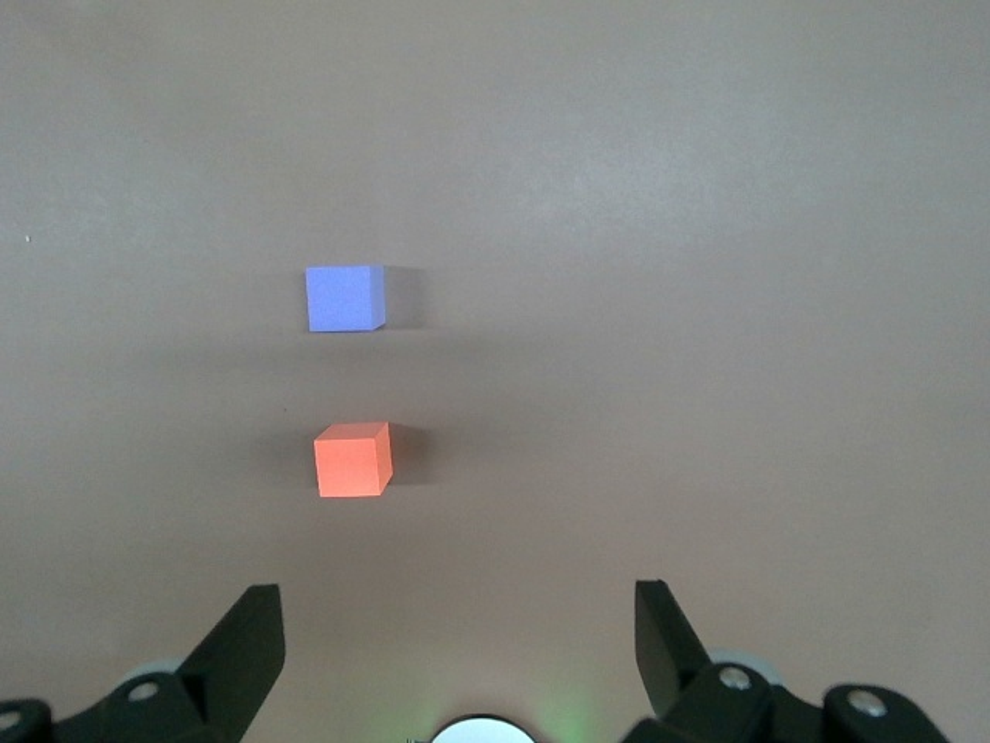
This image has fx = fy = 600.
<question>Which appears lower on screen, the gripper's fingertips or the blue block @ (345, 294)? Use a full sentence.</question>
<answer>The gripper's fingertips are lower in the 2D image.</answer>
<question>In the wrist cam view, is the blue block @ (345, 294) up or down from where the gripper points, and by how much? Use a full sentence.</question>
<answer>In the gripper's frame, the blue block @ (345, 294) sits relative to its pointing line, up or down, at 8.7 centimetres up.</answer>
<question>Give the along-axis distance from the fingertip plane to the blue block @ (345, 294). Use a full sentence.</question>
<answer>Projected onto the approach axis, the distance from the fingertips to the blue block @ (345, 294) comes to 41.0 centimetres.</answer>
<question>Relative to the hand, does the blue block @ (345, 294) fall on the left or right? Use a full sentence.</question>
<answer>Measured against the claw, the blue block @ (345, 294) lies left.</answer>
